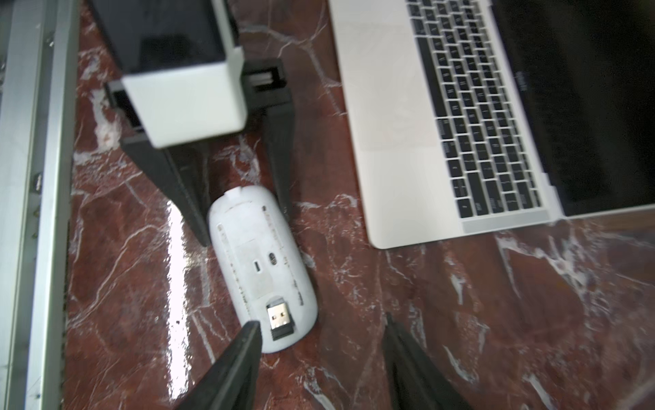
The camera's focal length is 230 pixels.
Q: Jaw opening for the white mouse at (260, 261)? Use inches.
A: around 2.1 inches
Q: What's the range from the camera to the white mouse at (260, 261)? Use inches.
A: around 6.4 inches
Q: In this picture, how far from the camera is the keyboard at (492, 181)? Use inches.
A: around 9.3 inches
